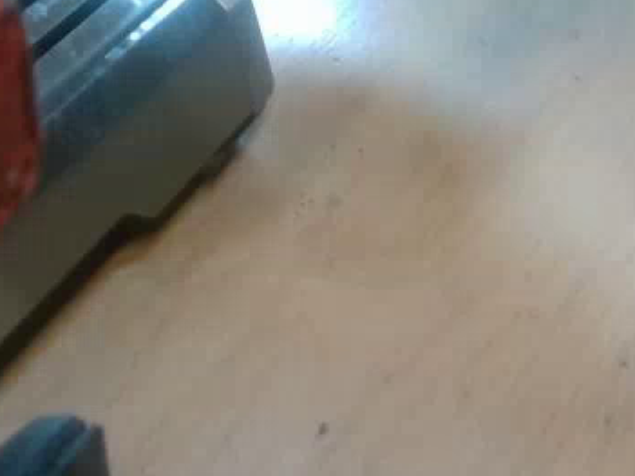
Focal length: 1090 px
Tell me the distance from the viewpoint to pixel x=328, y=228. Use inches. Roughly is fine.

13 in

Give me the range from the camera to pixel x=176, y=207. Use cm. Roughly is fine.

33 cm

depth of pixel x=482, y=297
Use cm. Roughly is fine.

31 cm

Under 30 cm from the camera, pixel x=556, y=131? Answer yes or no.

no

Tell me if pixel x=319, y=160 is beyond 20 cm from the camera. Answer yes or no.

yes

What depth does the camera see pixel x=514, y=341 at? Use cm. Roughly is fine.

30 cm

